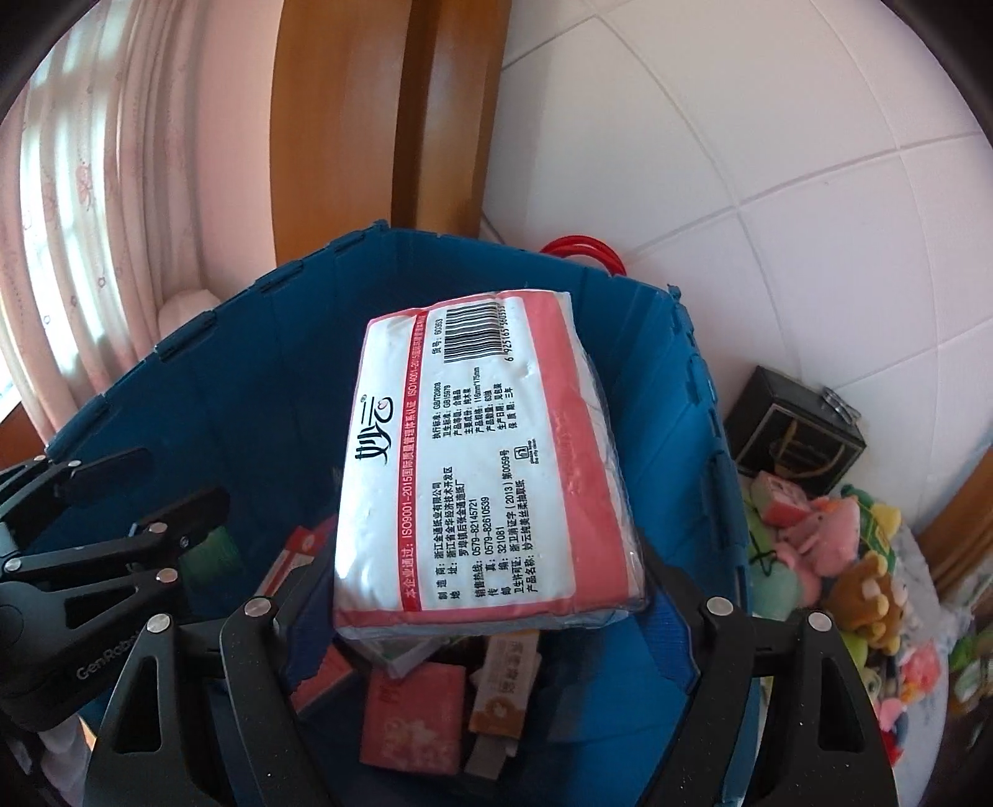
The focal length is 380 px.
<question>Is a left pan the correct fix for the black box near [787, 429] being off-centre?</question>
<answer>no</answer>
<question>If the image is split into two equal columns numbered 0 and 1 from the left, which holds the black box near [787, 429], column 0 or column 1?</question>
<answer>column 1</answer>
